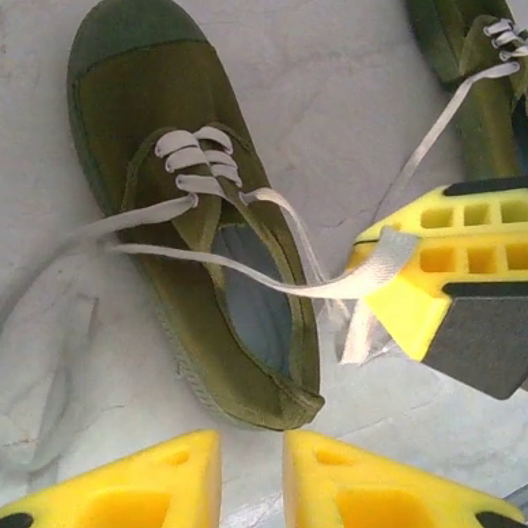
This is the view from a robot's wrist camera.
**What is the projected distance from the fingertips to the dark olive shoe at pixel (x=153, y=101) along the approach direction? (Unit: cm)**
23.2cm

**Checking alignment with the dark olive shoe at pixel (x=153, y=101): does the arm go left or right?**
left

